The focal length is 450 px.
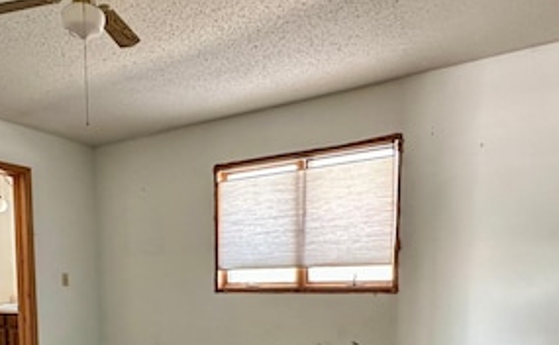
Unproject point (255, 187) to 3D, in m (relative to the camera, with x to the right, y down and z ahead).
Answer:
(-0.24, 0.15, 3.74)

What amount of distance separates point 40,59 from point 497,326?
10.4ft

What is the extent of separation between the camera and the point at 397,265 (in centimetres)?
321

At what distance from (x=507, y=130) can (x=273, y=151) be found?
1489 millimetres

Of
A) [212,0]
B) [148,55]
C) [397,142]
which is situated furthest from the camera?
[397,142]

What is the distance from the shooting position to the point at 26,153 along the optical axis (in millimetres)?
3599

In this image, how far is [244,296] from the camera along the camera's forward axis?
361 cm

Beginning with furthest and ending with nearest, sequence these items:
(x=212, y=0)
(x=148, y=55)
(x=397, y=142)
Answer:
(x=397, y=142)
(x=148, y=55)
(x=212, y=0)

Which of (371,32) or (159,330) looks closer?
(371,32)

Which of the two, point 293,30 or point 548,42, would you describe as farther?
point 548,42

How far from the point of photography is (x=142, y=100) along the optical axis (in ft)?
10.9

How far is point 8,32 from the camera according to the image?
7.22ft

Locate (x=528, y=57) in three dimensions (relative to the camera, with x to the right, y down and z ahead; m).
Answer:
(1.37, -0.60, 3.18)

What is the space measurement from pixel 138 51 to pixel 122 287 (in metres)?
2.39

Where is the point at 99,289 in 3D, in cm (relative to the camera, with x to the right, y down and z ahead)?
(-183, 117, 410)

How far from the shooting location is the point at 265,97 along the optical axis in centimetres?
352

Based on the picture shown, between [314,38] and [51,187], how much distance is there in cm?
261

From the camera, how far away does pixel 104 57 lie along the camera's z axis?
2596 mm

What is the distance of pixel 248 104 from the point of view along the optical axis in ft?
12.0

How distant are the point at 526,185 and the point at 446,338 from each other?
1.03 metres

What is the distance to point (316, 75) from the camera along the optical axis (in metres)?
3.22

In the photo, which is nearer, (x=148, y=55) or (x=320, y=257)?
(x=148, y=55)

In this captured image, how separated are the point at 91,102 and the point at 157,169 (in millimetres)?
988
